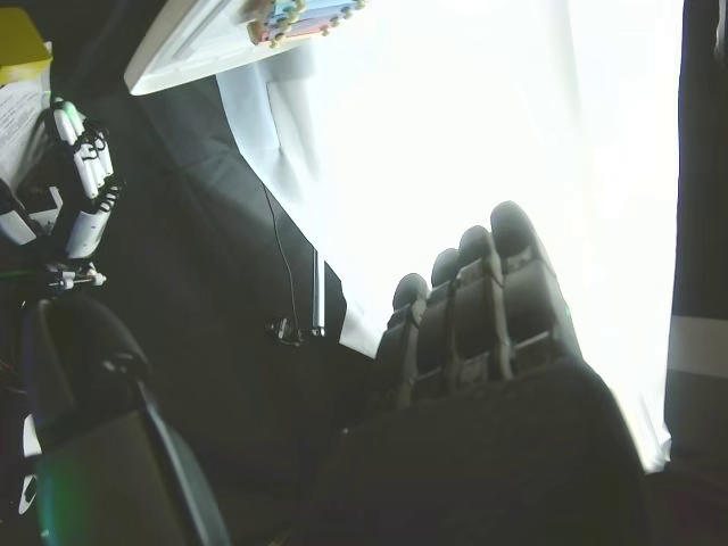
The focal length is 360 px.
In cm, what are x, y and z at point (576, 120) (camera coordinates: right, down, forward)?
(19.0, -16.1, 36.2)

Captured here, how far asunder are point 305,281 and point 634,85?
1.982 ft

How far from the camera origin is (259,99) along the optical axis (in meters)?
0.625

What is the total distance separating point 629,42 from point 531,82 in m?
0.089

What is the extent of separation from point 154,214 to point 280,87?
1.116ft

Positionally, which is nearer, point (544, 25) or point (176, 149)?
point (544, 25)

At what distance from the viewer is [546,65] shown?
13.89 inches

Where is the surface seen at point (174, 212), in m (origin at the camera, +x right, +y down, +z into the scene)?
(-0.418, -0.128, 0.694)

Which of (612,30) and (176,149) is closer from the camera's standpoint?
(612,30)

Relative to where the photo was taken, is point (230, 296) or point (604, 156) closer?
point (604, 156)

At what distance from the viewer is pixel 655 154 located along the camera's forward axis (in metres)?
0.352

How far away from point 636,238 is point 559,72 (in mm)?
194

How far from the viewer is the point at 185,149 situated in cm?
68.3

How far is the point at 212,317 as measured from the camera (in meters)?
0.741

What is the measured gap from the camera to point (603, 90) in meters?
0.341

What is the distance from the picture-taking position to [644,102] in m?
0.337

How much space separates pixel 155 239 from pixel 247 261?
0.173m

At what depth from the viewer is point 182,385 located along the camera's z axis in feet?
2.408

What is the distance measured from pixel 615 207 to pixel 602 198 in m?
0.017

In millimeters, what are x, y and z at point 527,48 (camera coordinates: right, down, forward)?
(138, -230, 355)

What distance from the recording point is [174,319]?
0.715 meters
